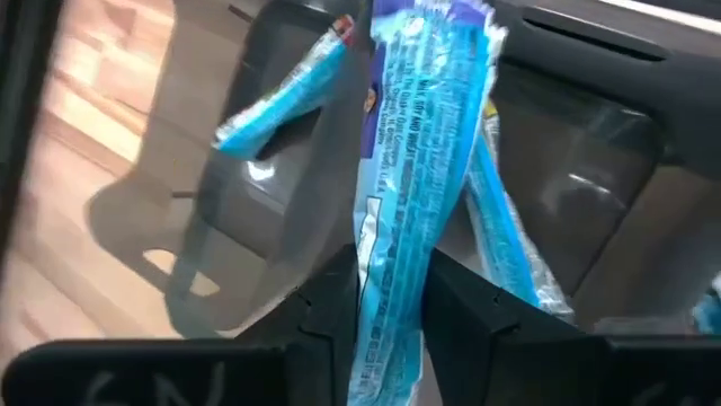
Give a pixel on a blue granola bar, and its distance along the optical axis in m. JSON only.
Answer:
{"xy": [407, 147], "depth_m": 0.081}

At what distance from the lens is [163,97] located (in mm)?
311

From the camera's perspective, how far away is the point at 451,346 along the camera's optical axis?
7.8 centimetres

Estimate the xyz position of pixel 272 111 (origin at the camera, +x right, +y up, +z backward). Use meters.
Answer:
(-0.054, 0.056, -0.232)

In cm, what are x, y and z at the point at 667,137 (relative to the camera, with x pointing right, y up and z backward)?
(15.3, 3.1, -18.0)

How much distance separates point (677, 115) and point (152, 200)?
36.8cm

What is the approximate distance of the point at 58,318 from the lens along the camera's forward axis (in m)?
0.382

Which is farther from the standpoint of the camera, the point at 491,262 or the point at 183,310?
the point at 183,310

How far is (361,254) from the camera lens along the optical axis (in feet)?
0.277

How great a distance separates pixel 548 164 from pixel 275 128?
0.547 ft

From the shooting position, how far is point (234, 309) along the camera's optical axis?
292 mm

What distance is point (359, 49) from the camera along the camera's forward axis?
0.217 meters

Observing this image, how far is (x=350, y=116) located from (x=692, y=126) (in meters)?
0.179

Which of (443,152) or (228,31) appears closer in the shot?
(443,152)

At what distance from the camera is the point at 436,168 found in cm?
8.1

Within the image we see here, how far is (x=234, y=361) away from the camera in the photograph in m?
0.034

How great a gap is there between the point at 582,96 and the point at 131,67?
1.163 feet

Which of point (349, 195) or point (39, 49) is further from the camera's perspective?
point (39, 49)
